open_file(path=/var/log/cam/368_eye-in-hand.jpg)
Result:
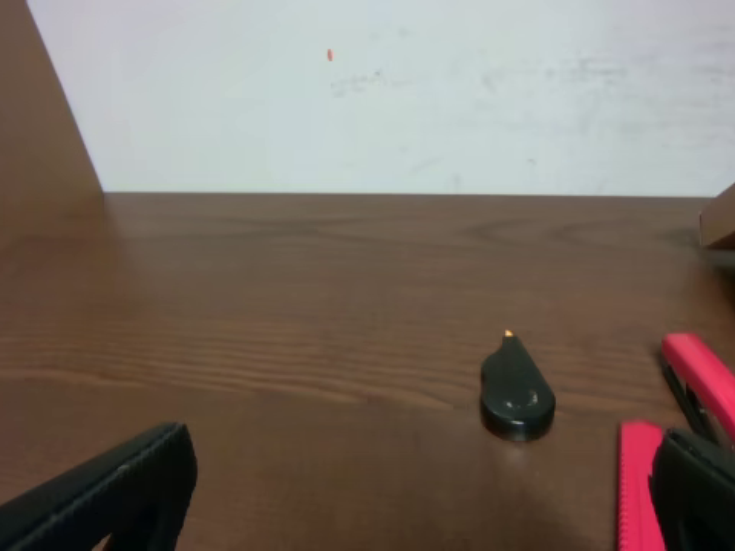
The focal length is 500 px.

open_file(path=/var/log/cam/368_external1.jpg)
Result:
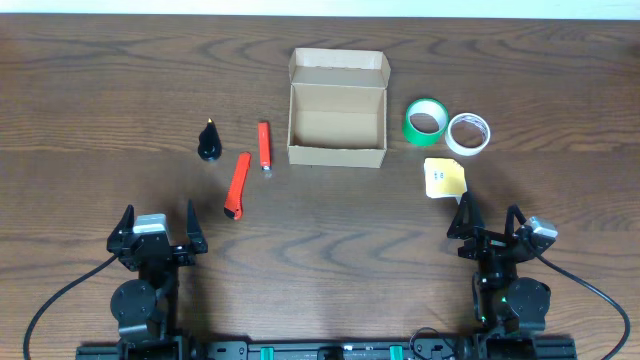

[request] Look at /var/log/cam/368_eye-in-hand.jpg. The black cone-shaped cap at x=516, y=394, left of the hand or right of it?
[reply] The lateral correction needed for the black cone-shaped cap at x=516, y=394 is to the right.
